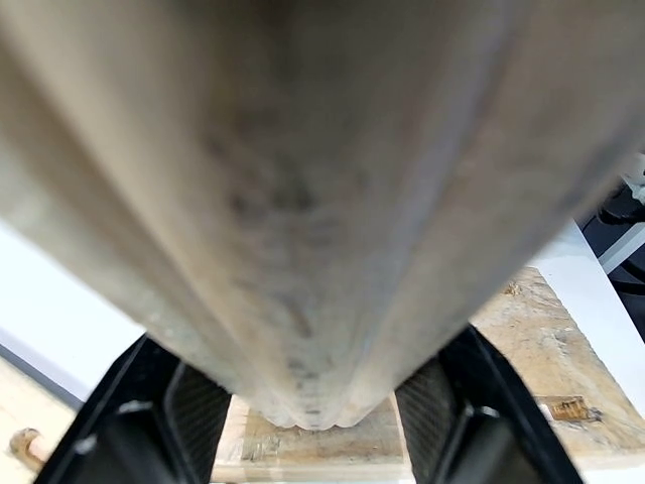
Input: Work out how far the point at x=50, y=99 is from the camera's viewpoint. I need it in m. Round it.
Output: 0.04m
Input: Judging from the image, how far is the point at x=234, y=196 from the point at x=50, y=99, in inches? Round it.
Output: 1in
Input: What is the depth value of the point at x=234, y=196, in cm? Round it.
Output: 4cm
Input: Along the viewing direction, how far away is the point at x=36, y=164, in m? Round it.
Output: 0.04m
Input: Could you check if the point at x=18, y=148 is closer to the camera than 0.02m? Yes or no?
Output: no
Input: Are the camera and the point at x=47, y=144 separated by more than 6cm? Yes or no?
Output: no
